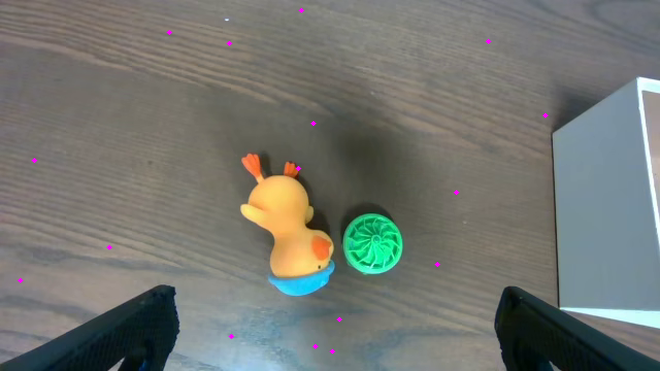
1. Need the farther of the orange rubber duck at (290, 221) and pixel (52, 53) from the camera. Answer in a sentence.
Seen from the camera, of the orange rubber duck at (290, 221) and pixel (52, 53) the further one is pixel (52, 53).
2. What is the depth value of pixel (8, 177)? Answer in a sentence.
The depth at pixel (8, 177) is 30.5 cm.
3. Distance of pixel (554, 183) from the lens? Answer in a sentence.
Seen from the camera, pixel (554, 183) lies at a depth of 35.1 cm.
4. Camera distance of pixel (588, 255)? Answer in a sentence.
Pixel (588, 255) has a depth from the camera of 28.6 cm.
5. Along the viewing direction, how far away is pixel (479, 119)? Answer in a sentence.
In camera coordinates, pixel (479, 119) has a depth of 36.6 cm.
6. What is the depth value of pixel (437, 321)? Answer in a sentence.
Pixel (437, 321) has a depth from the camera of 29.6 cm.
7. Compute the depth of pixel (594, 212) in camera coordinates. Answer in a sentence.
Along the camera's viewing axis, pixel (594, 212) is 28.9 cm out.
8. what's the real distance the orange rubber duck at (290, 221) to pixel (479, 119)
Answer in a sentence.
Between the orange rubber duck at (290, 221) and pixel (479, 119), the distance is 23.9 cm.
